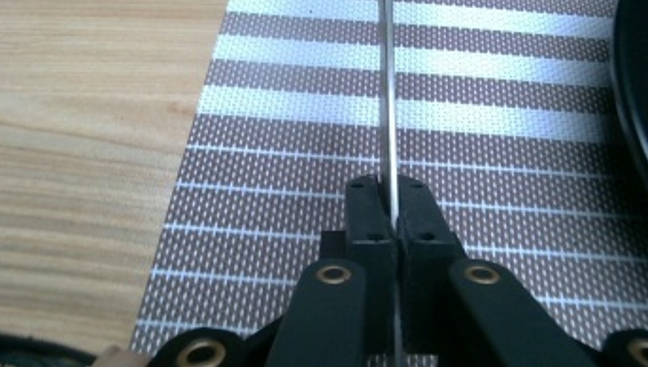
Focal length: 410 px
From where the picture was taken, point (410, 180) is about 9.6 cm away.
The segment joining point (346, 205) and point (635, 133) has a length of 7.1 cm.
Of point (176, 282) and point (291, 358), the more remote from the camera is point (176, 282).
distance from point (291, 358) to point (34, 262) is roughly 9.3 cm
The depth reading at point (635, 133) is 9.3 cm.
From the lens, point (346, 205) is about 8.8 cm away.
